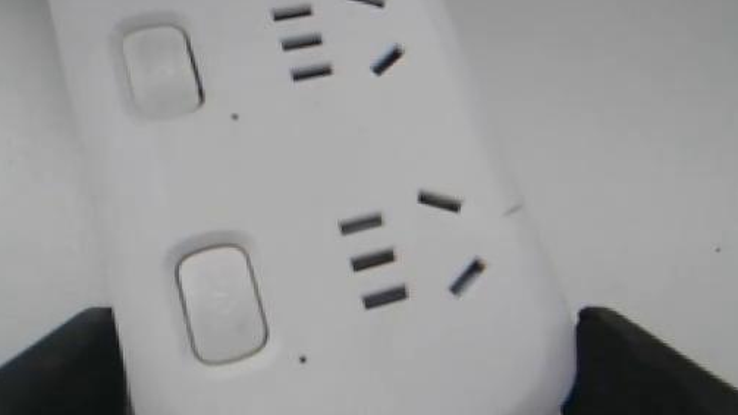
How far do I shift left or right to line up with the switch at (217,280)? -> Left 0.7 in.
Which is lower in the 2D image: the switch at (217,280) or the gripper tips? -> The gripper tips.
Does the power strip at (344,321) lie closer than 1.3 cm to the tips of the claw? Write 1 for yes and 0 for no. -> 0
